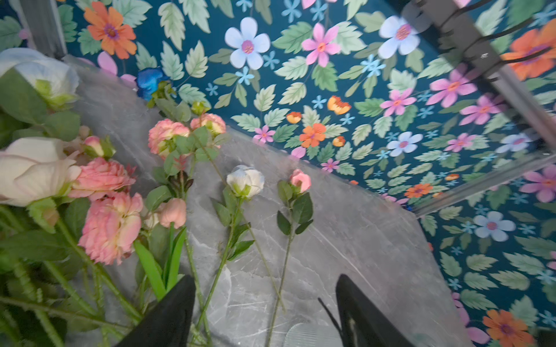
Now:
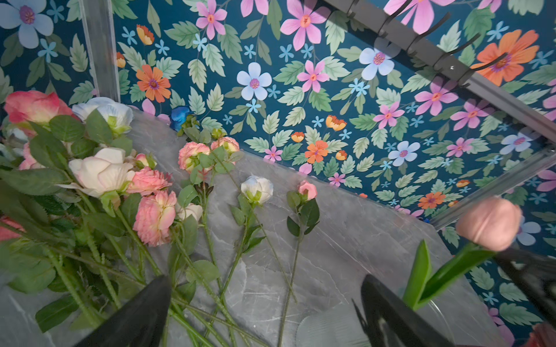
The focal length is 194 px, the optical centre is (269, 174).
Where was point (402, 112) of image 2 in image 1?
[413, 100]
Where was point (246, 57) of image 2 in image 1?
[238, 9]
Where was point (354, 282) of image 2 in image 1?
hidden
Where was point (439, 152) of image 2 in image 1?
[438, 145]
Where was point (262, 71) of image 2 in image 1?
[259, 31]
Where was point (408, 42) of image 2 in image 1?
[445, 17]
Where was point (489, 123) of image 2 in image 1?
[496, 120]
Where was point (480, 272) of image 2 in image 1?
[450, 260]
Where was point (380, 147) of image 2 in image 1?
[382, 135]
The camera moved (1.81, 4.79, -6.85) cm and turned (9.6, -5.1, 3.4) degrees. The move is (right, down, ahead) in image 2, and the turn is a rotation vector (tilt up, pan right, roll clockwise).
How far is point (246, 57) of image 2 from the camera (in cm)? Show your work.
Match in image 1: (238, 9)
Lens distortion: small, but non-square pixels can throw off triangulation
Depth by eye ≈ 46.3 cm
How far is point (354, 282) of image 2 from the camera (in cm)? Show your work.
Match in image 1: hidden, so can't triangulate
Depth by eye ≈ 43.7 cm
